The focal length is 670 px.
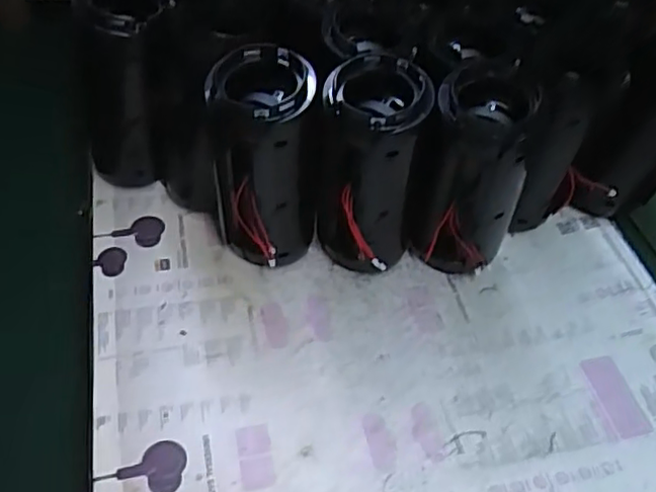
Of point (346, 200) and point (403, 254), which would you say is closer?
point (346, 200)

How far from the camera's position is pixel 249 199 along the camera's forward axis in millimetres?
416

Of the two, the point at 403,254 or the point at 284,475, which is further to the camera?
the point at 403,254

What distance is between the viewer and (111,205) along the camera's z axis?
1.626 ft

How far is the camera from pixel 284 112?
36.0 cm

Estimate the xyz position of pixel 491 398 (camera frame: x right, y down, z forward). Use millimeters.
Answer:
(101, 94, 413)

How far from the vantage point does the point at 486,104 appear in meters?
0.404

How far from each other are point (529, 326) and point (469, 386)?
0.226 feet

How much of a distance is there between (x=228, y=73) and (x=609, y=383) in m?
0.302

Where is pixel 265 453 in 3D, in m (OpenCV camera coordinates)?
(-0.035, 0.116, 0.376)

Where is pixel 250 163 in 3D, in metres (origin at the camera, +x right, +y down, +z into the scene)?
(-0.046, -0.049, 0.399)

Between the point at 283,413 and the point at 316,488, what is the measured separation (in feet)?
0.158

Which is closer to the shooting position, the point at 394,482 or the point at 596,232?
the point at 394,482

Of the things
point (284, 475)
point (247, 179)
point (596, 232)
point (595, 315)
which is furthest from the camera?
point (596, 232)

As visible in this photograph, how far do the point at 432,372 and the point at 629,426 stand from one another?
0.121 m

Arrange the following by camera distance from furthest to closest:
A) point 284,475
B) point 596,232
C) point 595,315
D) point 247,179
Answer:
point 596,232 → point 595,315 → point 247,179 → point 284,475

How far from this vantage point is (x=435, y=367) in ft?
1.381

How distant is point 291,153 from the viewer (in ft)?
1.243

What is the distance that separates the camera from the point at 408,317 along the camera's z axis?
448 mm

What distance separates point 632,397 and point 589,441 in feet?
0.148

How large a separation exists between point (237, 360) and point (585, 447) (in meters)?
0.215

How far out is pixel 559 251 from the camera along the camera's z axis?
496 mm

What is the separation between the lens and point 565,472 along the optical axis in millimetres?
382
